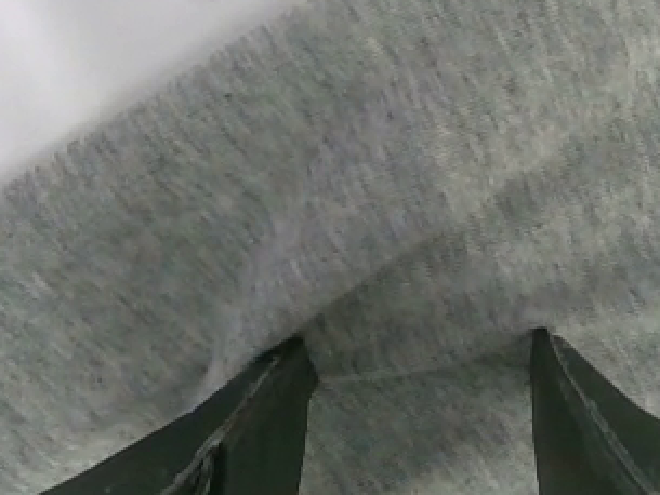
The spot at pixel [61, 385] to the spot at pixel [594, 113], how far?
[1] 100 mm
[2] 203 mm
Answer: 1
How far away from the viewer does the spot at pixel [505, 366] sit?
[1] 59 mm
[2] 94 mm
[3] 238 mm
[4] 150 mm
Answer: 4
What depth would a depth sensor at the camera report for the spot at pixel [574, 174]?
[1] 134 mm
[2] 74 mm
Answer: 1
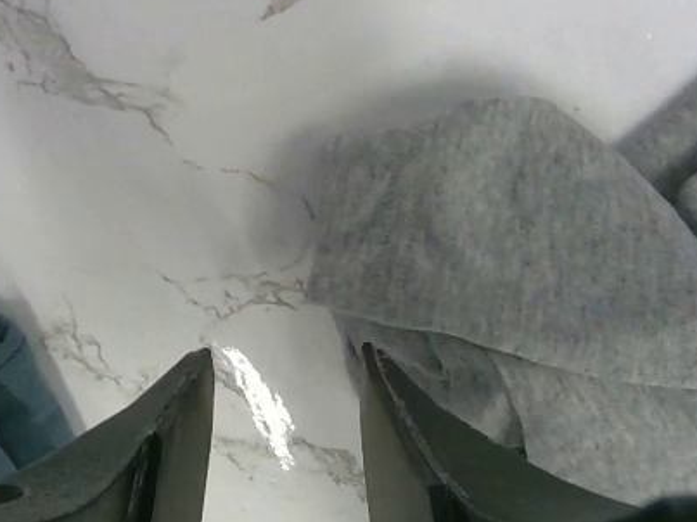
The spot at pixel [289, 144] to the spot at pixel [210, 225], how far?
[1] 19 mm
[2] 32 mm
Answer: 2
How far away from the viewer does the spot at pixel [348, 519] sit?
[1] 229 mm
[2] 730 mm
[3] 409 mm
Answer: 1
What depth would a depth sensor at the camera report for the spot at pixel [293, 479]?
[1] 220 mm
[2] 348 mm
Answer: 1
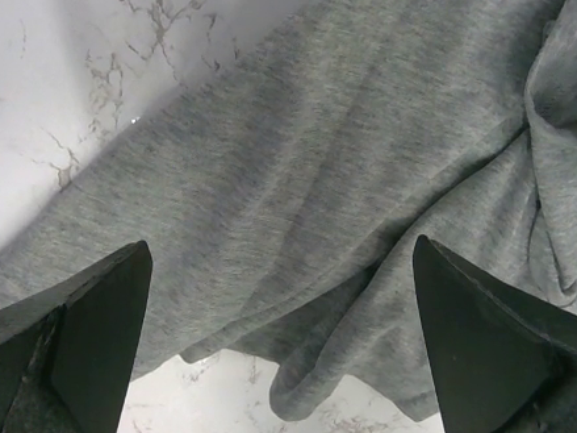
The spot at pixel [531, 148] to the spot at pixel [486, 374], how far?
[1] 151 mm
[2] 93 mm
Answer: 1
How far away from the viewer does the spot at pixel [321, 361] sit?
[1] 506 mm
[2] 234 mm
Answer: 2
What depth would a depth sensor at the camera report for the spot at pixel [531, 148]?
[1] 219 mm
[2] 321 mm
Answer: 1
